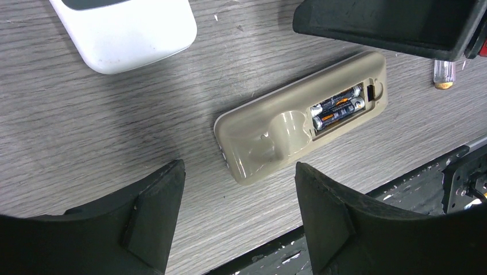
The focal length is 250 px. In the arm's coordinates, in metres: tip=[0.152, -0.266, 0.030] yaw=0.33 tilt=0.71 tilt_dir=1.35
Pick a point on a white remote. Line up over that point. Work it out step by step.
White remote: pixel (129, 32)
Spot straight below the gripper: (238, 168)
Error right in the picture ≈ -0.052 m
Error up in the picture ≈ 0.074 m
Picture right, in the arm's axes = (cos(yaw), sin(yaw)) = (cos(0.33), sin(0.33)) = (0.946, 0.324)
Picture up, in the arm's axes = (-sin(yaw), cos(yaw)) = (-0.324, 0.946)
Move = error right × picture right + error up × picture up = -0.052 × (0.946, 0.324) + 0.074 × (-0.324, 0.946) = (-0.073, 0.053) m
Target = tip + move = (0.152, -0.266) + (-0.073, 0.053) = (0.079, -0.213) m
Distance to move = √((-0.073)² + 0.053²) = 0.090 m
Lined up already (within 0.02 m)? 0.090 ≥ 0.02, so no
